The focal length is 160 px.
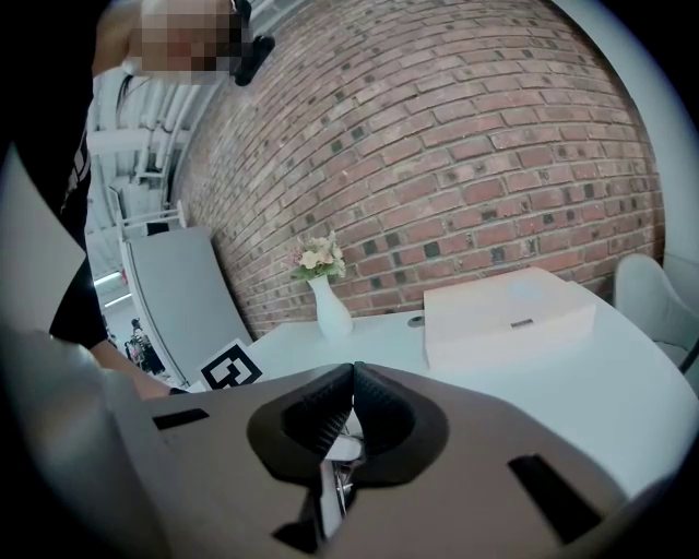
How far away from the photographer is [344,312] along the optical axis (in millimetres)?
499

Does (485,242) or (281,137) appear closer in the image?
(485,242)

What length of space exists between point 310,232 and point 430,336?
21.17 inches

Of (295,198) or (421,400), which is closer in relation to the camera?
(421,400)

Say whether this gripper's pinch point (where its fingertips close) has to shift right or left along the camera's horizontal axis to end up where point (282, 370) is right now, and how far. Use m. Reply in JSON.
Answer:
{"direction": "left", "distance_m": 0.202}

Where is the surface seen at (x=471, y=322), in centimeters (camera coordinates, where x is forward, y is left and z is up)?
(25.6, -21.5, -7.5)

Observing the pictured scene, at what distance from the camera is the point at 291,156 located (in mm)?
539

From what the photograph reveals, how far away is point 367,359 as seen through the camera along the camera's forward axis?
0.37 meters

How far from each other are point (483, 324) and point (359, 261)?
16.08 inches

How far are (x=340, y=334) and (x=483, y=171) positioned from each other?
2.030 ft

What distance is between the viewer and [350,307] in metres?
0.65

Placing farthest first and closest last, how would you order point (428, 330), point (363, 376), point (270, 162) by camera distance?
point (270, 162), point (428, 330), point (363, 376)

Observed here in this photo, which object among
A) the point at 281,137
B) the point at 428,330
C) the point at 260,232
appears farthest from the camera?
the point at 260,232

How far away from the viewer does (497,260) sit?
1.224 feet

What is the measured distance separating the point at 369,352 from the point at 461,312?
234 millimetres

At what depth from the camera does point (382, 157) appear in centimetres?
41.8

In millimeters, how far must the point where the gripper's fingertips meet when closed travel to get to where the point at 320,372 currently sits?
21

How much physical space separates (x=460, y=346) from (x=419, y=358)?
0.346 ft

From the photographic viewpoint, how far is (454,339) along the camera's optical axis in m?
0.24

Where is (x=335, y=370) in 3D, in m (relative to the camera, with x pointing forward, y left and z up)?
(0.093, 0.010, -0.055)

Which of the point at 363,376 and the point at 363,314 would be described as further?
the point at 363,314

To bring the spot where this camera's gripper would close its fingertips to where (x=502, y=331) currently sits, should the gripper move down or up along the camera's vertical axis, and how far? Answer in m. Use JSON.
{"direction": "down", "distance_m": 0.027}

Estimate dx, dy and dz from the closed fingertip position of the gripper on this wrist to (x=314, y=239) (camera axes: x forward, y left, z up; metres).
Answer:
(0.331, 0.096, 0.166)

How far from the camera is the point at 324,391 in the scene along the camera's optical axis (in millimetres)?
73

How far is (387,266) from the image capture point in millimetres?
526

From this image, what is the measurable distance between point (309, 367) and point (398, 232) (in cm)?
46.6

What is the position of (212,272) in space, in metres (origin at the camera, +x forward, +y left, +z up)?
(0.901, 0.919, 0.056)
